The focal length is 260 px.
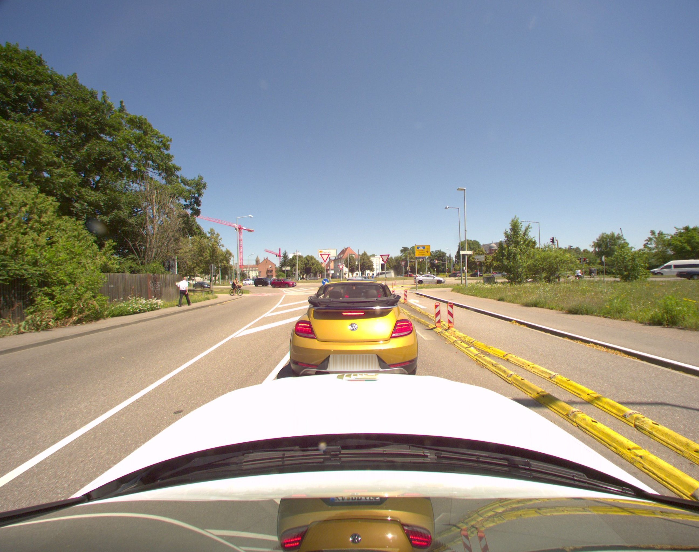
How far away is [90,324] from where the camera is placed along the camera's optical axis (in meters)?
9.87

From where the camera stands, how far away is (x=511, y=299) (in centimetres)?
1230

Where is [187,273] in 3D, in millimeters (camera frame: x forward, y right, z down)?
(39266, -25126, -116)

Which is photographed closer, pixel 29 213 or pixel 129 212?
pixel 29 213

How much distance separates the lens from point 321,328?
346cm

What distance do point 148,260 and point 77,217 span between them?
397 centimetres

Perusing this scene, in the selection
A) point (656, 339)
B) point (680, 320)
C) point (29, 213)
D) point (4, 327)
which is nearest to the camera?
point (656, 339)

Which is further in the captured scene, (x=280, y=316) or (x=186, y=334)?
(x=280, y=316)

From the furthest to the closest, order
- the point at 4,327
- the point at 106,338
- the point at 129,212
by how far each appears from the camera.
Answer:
the point at 129,212 > the point at 4,327 > the point at 106,338

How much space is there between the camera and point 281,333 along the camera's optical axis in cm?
708

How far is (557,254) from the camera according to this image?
75.3 feet

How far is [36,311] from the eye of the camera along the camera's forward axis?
9170mm

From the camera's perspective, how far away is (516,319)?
8.13m

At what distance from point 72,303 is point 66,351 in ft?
17.1

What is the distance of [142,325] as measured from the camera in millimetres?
9977

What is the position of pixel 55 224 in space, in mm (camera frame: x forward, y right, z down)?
(12546, -14343, -2365)

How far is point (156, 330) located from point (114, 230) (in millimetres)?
14071

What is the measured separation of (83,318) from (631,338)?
16295 mm

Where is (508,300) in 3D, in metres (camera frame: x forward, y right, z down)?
(12.34, 7.29, 1.23)

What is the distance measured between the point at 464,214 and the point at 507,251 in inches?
267

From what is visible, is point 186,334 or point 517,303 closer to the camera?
point 186,334

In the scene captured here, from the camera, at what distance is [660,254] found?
4686cm

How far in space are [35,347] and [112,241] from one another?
11.7m
